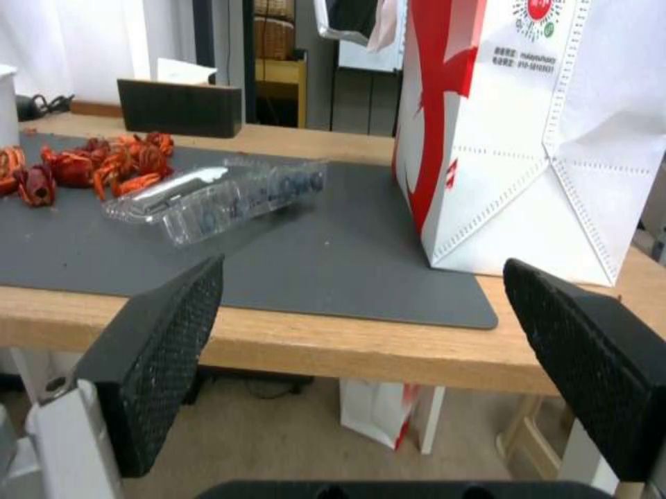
Find the depth of point <214, 431>.
A: 1809 millimeters
B: 1129 millimeters
C: 2897 millimeters
D: 705 millimeters
B
please estimate depth for point <317, 137>
A: 801 millimeters
B: 434 millimeters
A
In this picture, how far from the camera is point <302, 32>?
A: 2637 millimeters
B: 5133 millimeters
A
